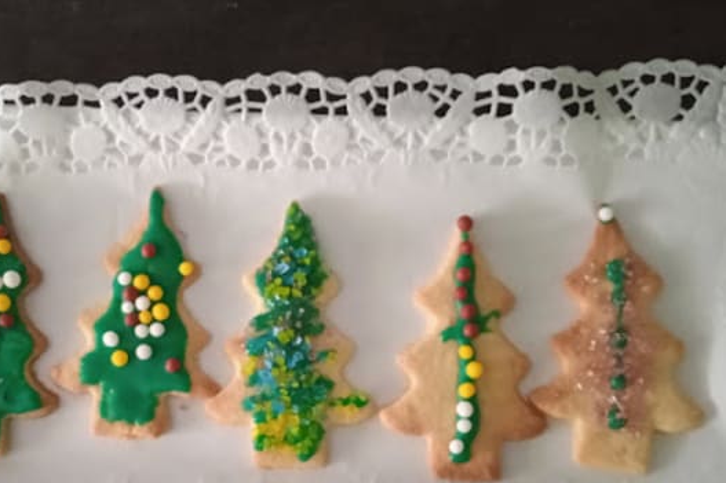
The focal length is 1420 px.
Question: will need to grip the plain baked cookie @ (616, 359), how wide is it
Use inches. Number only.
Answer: 1.9

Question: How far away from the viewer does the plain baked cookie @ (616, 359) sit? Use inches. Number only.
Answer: 17.7

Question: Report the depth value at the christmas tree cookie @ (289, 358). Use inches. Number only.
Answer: 17.8

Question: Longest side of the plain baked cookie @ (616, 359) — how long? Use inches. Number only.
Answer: 3.3

